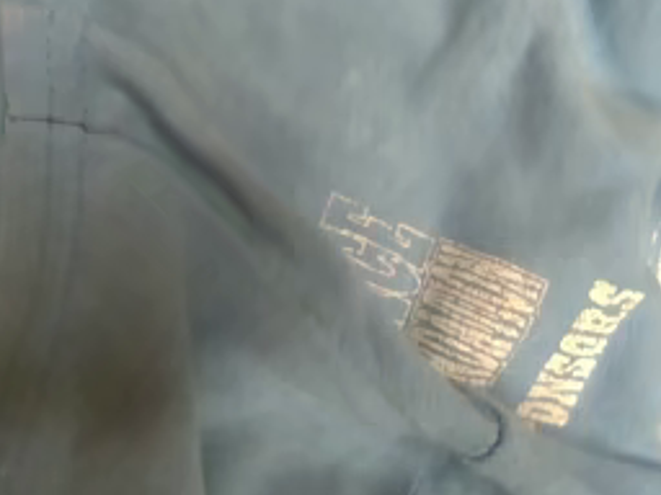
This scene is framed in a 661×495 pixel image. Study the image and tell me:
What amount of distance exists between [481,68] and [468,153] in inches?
0.70

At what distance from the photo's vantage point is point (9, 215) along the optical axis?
15.8cm

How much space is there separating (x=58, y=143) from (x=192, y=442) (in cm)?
6.4

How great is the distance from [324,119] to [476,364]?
58 mm

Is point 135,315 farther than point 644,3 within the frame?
No

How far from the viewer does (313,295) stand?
16.6cm

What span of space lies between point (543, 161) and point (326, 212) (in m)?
0.046

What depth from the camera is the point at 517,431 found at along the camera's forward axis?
0.551 ft

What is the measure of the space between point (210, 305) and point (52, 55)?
0.191ft

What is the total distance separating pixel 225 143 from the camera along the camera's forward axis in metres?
0.165

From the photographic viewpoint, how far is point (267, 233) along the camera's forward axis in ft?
0.543

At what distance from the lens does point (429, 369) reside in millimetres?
164

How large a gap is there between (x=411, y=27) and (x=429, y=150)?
26 millimetres

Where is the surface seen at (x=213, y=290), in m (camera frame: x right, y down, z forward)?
(-0.023, 0.008, 0.162)

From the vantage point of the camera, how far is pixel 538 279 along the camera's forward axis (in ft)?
0.570

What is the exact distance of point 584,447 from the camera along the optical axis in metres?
0.173

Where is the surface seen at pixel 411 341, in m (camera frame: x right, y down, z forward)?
(0.016, 0.019, 0.167)

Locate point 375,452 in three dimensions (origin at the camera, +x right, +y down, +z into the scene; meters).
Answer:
(0.009, 0.040, 0.165)

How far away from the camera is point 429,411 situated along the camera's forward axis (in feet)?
0.538

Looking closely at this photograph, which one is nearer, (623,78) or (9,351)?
(9,351)
